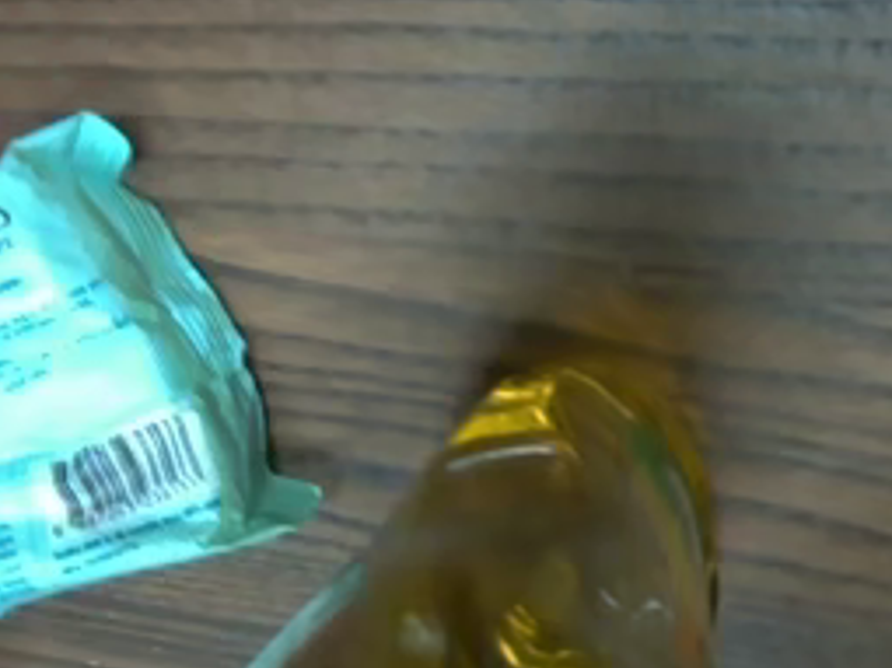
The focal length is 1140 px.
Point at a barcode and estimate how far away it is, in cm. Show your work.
Position in the image: (131, 473)
Opposite edges: (62, 496), (193, 448)
Span in pixels = √((193 - 62)² + (496 - 448)²) = 140 px
Physical span ≈ 2.3 cm
Depth = focal length · physical span / span in pixels = 1140 · 2.3 / 140 = 18.7 cm
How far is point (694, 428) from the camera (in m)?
0.198
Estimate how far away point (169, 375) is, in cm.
18.7
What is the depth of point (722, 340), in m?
0.194
